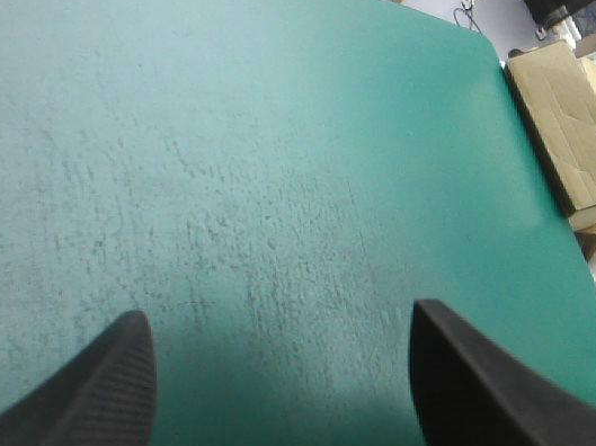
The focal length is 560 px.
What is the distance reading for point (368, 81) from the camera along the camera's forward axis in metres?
0.667

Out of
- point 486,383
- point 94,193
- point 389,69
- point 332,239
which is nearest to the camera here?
point 486,383

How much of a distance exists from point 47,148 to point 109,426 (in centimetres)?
31.7

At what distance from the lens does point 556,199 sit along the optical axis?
897mm

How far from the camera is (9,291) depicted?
1.049 feet

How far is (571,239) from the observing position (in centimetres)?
87.6

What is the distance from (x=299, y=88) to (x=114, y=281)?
0.984ft

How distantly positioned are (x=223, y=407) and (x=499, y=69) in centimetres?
79.8

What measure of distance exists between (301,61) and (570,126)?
54.7 cm

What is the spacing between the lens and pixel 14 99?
0.364 metres

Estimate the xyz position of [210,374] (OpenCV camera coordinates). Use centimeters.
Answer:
(-6.0, 10.4, 38.5)

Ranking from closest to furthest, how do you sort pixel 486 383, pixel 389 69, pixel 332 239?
1. pixel 486 383
2. pixel 332 239
3. pixel 389 69

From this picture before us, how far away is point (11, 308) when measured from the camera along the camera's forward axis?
1.042 ft

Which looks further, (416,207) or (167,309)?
(416,207)

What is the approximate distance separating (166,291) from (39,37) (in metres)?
0.205

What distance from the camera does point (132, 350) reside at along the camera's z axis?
0.104 m

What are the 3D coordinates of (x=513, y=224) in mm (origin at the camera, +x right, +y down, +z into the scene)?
(288, 2, 767)

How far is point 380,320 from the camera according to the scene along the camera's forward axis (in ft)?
1.707

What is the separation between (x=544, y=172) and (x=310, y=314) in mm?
608

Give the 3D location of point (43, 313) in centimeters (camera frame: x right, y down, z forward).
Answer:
(-15.0, 5.4, 32.8)

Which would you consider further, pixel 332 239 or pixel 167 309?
pixel 332 239

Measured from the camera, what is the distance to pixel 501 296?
678 mm

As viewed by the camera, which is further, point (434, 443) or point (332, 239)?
point (332, 239)
